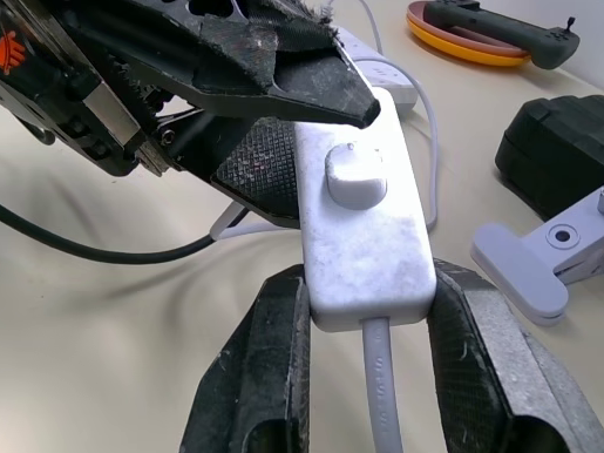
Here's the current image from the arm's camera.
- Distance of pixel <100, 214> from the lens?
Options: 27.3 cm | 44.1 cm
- 27.3 cm
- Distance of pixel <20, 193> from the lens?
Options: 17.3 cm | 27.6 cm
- 27.6 cm
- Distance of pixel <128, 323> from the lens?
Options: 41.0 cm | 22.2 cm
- 22.2 cm
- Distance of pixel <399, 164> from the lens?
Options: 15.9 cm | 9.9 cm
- 9.9 cm
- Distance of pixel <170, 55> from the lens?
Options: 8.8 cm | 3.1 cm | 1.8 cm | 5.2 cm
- 8.8 cm
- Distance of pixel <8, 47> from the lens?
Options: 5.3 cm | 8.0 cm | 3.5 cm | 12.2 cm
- 12.2 cm
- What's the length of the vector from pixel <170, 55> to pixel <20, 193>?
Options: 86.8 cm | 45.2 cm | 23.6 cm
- 23.6 cm
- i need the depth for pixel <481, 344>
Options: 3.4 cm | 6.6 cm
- 6.6 cm
